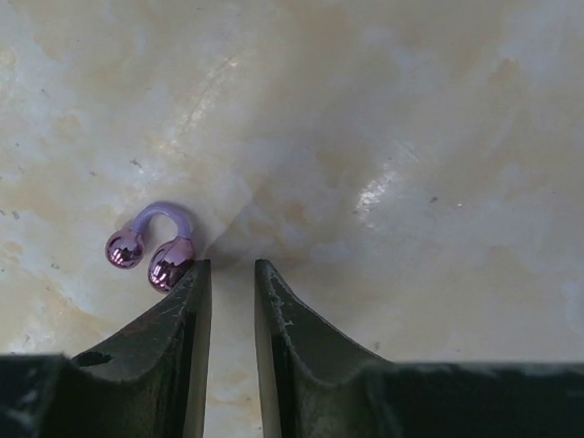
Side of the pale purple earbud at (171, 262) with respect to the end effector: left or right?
left
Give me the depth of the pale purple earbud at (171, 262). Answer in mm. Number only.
144
